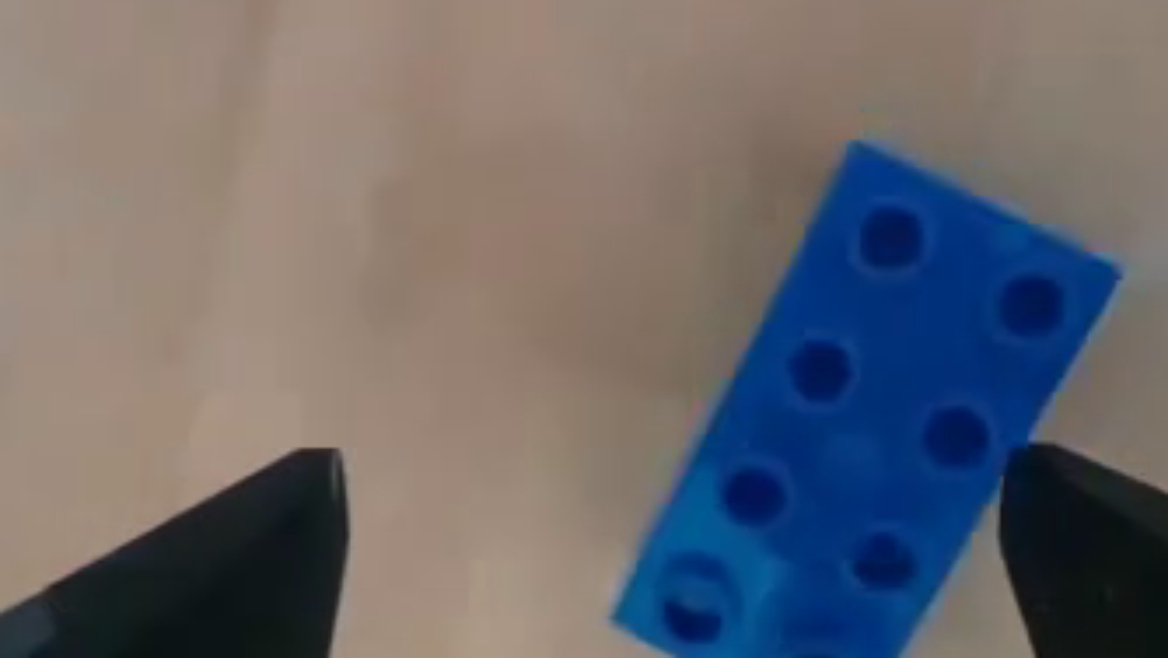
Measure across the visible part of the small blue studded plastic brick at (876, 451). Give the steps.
True span ≈ 2.9 cm
Endpoints: (735, 378), (983, 506)
Span in pixels = √((983 − 735)² + (506 − 378)²) = 279 px
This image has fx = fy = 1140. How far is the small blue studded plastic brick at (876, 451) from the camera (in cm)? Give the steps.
Distance from the camera = focal length × true span / span in pixels = 1140 × 2.9 / 279 = 11.8 cm
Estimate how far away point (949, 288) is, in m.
0.117
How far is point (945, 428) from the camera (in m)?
0.119
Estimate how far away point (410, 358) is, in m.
0.151
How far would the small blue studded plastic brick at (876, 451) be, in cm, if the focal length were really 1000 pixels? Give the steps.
Distance from the camera = focal length × true span / span in pixels = 1000 × 2.9 / 279 = 10.4 cm
